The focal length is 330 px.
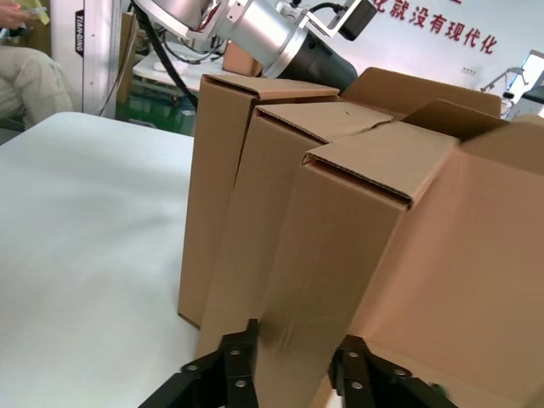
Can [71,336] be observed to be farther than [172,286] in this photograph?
No

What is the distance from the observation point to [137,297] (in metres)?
0.367

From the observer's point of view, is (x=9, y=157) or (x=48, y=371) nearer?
(x=48, y=371)

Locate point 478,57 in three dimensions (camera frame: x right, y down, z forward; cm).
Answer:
(303.1, -220.0, 486.4)

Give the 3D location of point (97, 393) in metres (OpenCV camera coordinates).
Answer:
(-0.145, 0.154, 0.271)

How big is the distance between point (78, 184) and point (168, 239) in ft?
0.588

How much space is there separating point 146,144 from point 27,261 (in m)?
0.411

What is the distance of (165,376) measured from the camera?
0.301 meters

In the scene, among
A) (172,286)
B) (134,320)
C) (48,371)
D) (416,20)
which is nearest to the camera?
(48,371)

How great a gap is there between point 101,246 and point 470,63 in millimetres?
5888

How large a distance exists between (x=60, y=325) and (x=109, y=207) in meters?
0.214

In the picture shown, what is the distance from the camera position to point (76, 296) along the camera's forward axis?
34.2cm

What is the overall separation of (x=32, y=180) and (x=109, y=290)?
9.91 inches

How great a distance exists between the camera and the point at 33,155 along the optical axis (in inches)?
21.54

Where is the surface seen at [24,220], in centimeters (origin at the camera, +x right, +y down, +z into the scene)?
(-31.2, 1.8, 41.2)

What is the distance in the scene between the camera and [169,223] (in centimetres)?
50.3

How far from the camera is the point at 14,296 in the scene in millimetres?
321

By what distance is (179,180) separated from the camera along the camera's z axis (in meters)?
0.629

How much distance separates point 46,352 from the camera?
0.937 feet

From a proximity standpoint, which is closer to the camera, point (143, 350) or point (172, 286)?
point (143, 350)

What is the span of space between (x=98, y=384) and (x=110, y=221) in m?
0.241

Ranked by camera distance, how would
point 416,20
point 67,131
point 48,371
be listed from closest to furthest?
point 48,371, point 67,131, point 416,20

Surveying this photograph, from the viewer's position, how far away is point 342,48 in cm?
479.3
